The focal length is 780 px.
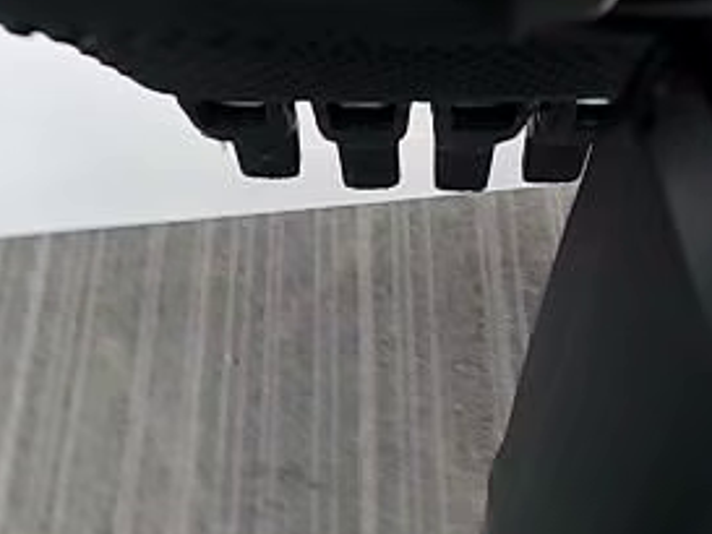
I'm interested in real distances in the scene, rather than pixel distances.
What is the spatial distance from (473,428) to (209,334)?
0.25 meters

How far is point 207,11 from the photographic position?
57mm

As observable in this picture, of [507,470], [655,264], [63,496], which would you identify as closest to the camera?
[655,264]

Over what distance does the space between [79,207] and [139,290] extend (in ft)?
0.32

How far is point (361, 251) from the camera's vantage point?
0.73 m

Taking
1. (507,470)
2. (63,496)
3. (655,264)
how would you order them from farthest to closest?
(63,496), (507,470), (655,264)

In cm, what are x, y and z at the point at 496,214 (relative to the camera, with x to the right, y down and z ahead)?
(13.4, -4.9, 72.3)

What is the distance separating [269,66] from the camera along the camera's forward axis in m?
0.07

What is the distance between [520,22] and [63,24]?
0.03 meters

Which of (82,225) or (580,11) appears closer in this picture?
(580,11)

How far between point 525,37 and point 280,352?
2.108 ft

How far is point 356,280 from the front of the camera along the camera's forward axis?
715 mm

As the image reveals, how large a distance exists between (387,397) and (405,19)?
2.006 feet

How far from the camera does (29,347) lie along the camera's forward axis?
2.418 ft

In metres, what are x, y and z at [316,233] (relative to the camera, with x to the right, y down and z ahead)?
(-0.035, -0.032, 0.747)

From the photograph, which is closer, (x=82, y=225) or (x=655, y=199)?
(x=655, y=199)

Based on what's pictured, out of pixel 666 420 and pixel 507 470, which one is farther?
pixel 507 470

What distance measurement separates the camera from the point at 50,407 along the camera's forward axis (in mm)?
703

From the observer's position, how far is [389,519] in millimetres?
602

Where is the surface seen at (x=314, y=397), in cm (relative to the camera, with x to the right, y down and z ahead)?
(-3.4, 11.2, 66.5)

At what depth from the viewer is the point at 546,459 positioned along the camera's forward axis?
67 millimetres

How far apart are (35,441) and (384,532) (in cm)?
32.0

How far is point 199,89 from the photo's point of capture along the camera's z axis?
2.85 inches
